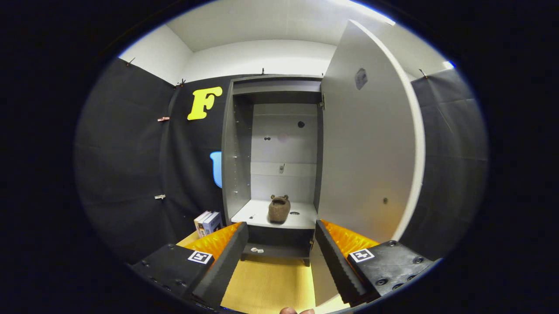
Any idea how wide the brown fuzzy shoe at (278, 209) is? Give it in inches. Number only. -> 3.3
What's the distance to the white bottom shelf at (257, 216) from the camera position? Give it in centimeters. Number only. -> 54.9
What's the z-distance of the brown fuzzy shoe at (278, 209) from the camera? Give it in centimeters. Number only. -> 50.1
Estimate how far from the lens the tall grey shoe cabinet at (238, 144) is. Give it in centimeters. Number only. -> 57.8
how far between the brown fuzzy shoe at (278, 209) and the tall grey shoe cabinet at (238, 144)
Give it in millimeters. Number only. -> 344
